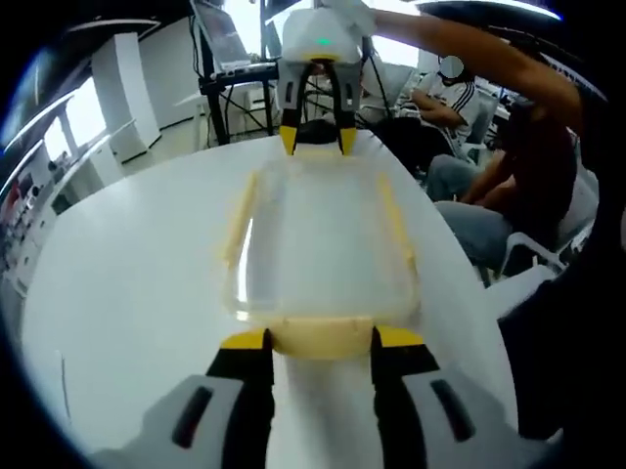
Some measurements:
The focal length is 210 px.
Depth comparison of point (290, 257) and point (300, 204): the farther is point (300, 204).
Point (374, 214) has a depth from the camera of 0.218 metres.
Point (409, 383) has a depth from the camera of 0.052 metres.
The camera sees point (478, 152) at a depth of 0.963 metres.
Relative to the camera, point (411, 397) sits at a depth of 0.045 metres.
In camera coordinates, point (354, 126) has a depth of 0.219 metres.
